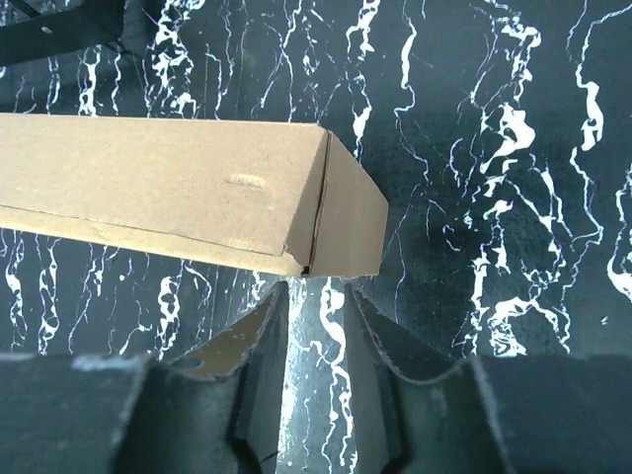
(1) How far does pixel x=515, y=39 lie from the point of view of this shot in m? Just the number.
Solution: 0.310
(2) Please report the distance between the lens and pixel x=34, y=301. Use m. Just the number.
Solution: 0.436
(3) Tell me how far into the scene pixel x=333, y=365 sits, measured from the camera. Use m. Just the number.
Solution: 0.331
(4) Depth to pixel x=342, y=342, please. Use m. Just the number.
Solution: 0.330
(5) What's the camera depth reading for pixel x=444, y=201 in m? Just the number.
Solution: 0.315
(6) Calculate the distance from pixel x=512, y=248 to pixel x=144, y=74. Use m. Just the number.
Solution: 0.406
(7) Could you check which is nearer to the camera, pixel x=512, y=248 or pixel x=144, y=74?
Solution: pixel x=512, y=248
(8) Based on this photo, what's the distance between pixel x=342, y=342 and pixel x=444, y=201 in m? Just the number.
Solution: 0.145
